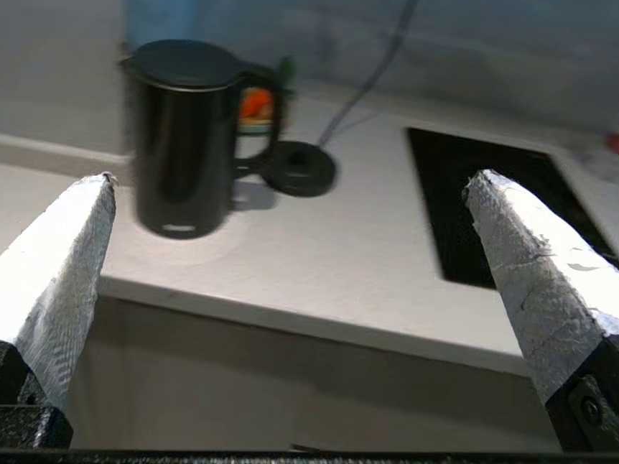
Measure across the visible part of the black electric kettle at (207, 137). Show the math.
Real size ≈ 24.2 cm
Endpoints: (198, 42), (217, 226)
Apparent size = sqrt((217 - 198)^2 + (226 - 42)^2) = 185 px
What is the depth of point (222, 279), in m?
0.603
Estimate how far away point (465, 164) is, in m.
0.879
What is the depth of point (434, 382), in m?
0.631
